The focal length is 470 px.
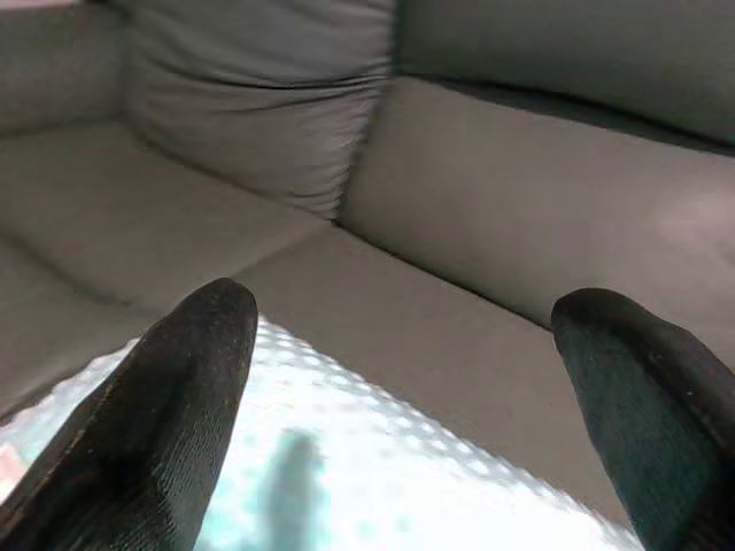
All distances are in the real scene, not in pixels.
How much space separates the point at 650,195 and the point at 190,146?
0.697m

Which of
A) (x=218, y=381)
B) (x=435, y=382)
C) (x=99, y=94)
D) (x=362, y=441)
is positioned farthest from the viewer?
(x=99, y=94)

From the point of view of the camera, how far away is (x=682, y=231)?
0.488 meters

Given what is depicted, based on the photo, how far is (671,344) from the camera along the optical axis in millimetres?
72

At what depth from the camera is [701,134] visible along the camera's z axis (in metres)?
0.492

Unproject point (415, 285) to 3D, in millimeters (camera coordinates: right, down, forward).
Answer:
(58, 15, 596)

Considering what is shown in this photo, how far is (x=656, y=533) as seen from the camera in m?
0.069

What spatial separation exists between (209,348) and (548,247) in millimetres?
521

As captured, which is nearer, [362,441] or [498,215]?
[362,441]

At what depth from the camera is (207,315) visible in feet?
0.267

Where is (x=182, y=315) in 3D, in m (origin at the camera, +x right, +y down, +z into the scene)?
(-0.034, 0.007, 0.082)

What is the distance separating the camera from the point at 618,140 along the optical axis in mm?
527

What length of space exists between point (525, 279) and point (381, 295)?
173 millimetres

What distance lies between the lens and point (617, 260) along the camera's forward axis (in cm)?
50.7

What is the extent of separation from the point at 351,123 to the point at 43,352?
0.477 meters

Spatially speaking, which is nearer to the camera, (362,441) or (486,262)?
(362,441)

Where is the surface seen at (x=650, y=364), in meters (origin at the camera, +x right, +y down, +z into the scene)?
(0.043, 0.014, 0.070)

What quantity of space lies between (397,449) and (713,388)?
240mm

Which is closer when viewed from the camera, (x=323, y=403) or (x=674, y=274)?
(x=323, y=403)

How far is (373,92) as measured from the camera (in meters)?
0.661

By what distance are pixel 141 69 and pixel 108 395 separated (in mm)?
900

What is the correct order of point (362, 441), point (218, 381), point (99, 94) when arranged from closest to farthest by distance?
point (218, 381), point (362, 441), point (99, 94)

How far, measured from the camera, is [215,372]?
0.246ft
